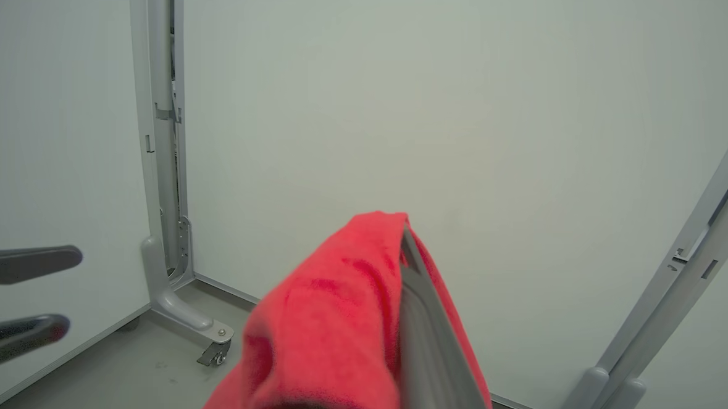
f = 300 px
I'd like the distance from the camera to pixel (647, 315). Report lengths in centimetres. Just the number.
49.7
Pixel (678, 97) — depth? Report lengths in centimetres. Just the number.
39.4
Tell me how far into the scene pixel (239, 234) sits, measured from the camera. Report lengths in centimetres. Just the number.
74.3
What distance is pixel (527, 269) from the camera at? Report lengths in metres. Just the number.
0.540
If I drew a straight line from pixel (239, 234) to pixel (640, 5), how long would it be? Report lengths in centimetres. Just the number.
84.4
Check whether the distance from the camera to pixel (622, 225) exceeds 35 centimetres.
yes
